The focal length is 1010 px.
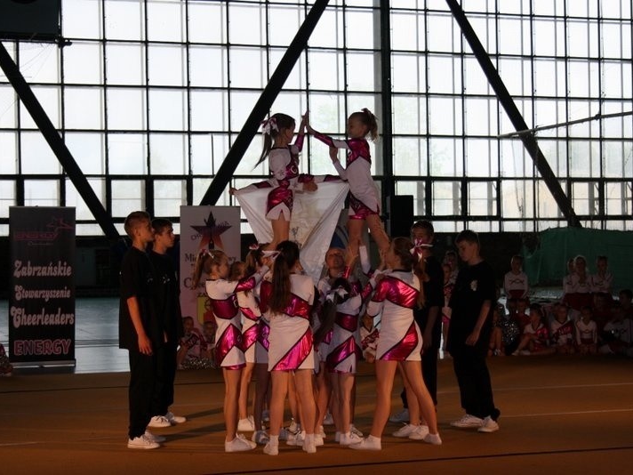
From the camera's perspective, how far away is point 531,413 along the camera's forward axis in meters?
8.95

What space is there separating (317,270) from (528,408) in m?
2.33

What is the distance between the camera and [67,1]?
1131 inches

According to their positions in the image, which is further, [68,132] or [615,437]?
[68,132]

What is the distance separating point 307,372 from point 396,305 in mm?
817

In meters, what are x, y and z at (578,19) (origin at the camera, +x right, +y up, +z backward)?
(8.68, 7.24, -33.56)

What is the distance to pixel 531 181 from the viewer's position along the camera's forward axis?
27245mm

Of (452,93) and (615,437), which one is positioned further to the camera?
(452,93)

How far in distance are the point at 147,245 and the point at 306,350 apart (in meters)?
1.83

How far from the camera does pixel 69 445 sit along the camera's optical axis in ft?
24.9

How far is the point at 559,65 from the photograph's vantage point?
33.2 meters

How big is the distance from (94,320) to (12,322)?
8684 millimetres

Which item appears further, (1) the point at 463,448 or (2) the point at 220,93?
(2) the point at 220,93

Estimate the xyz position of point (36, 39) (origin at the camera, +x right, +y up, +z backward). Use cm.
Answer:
(-524, 371, -1889)

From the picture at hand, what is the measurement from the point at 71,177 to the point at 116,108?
3901mm

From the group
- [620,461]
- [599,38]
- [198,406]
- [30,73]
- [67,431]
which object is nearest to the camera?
[620,461]

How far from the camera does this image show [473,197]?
32.7 m

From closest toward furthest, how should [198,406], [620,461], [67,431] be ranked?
[620,461] → [67,431] → [198,406]

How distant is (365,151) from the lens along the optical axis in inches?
333

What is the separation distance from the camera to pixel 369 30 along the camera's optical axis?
31.7 meters

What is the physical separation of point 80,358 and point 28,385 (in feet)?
9.02

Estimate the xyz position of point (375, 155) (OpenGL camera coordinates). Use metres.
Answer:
(1.87, 2.60, -31.95)

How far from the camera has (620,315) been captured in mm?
13505
